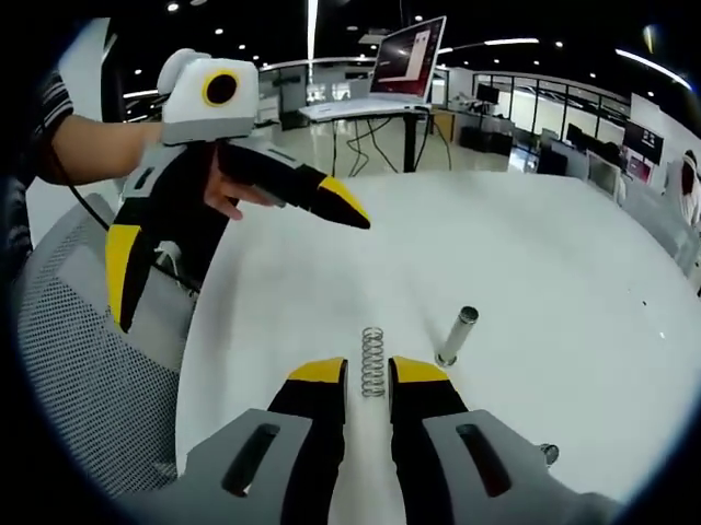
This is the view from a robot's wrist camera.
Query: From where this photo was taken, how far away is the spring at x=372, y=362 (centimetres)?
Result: 15.1
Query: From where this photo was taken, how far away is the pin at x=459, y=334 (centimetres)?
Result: 12.3
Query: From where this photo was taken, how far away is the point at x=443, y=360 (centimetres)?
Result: 14.7
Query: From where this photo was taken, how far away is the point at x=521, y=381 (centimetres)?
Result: 12.5
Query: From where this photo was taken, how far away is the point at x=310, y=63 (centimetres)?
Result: 344.8
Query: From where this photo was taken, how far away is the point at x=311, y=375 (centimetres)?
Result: 8.6
